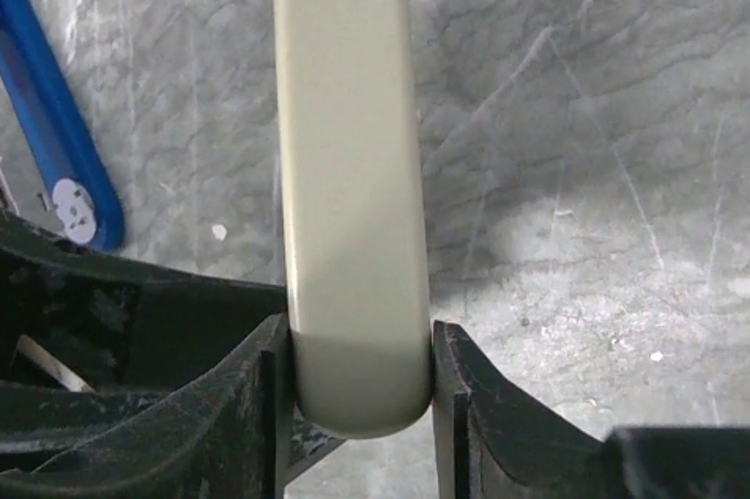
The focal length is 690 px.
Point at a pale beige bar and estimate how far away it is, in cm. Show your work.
Position in the image: (350, 159)
Edges: (283, 188), (421, 179)
Apparent span = sqrt((421 - 283)**2 + (188 - 179)**2) = 138 px
Physical span ~ 2.7 cm
Depth = focal length * physical span / apparent span = 690 * 2.7 / 138 = 13.5 cm
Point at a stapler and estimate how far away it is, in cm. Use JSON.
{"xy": [30, 112], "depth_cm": 27.7}
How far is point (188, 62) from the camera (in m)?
0.24
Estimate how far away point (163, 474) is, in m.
0.07
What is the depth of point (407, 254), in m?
0.13
